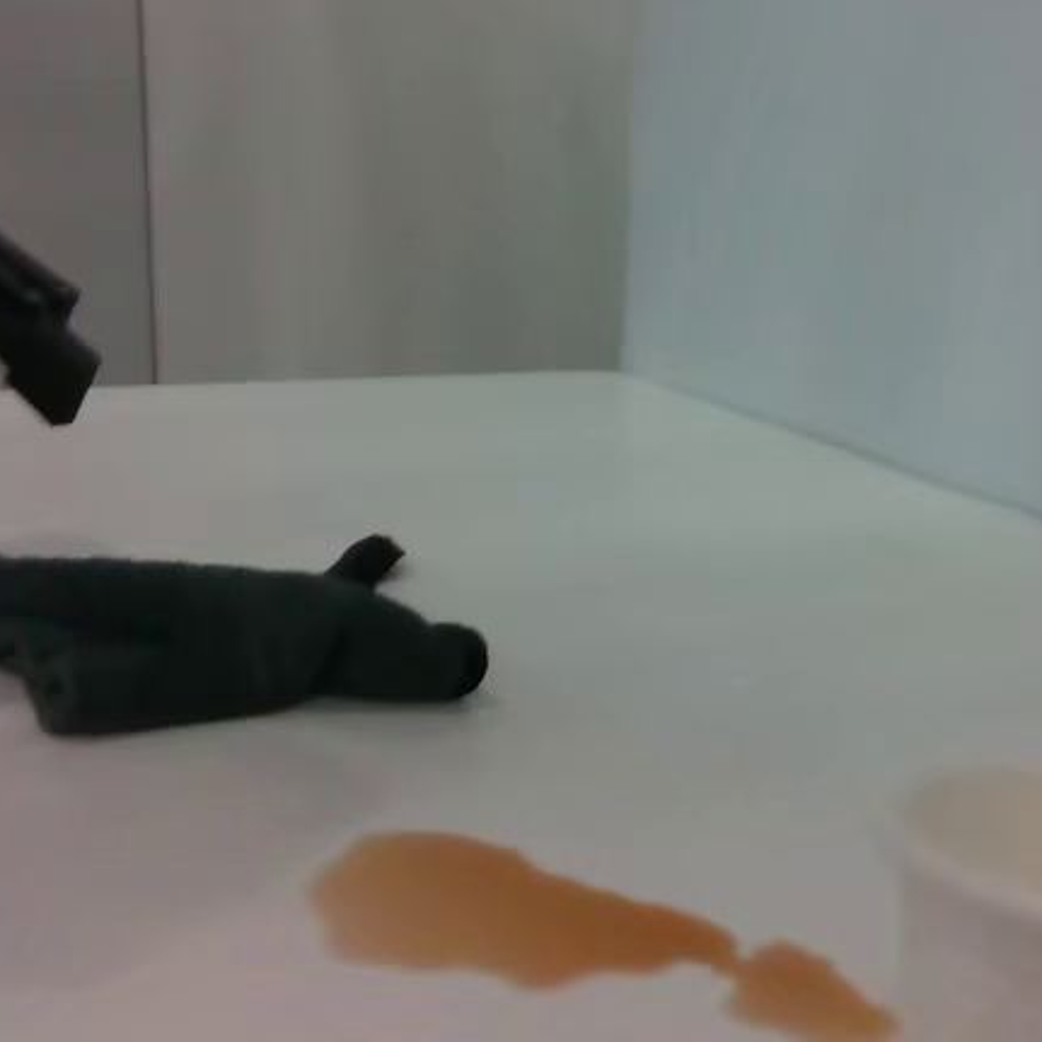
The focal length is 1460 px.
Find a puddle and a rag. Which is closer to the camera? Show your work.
Puddle: at (545, 924), depth ≈ 29.8 cm
Rag: at (206, 639), depth ≈ 37.2 cm
Depths: 29.8 < 37.2
Answer: puddle
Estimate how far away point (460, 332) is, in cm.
133.5
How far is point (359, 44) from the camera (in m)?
1.366
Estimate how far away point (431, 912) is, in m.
0.298
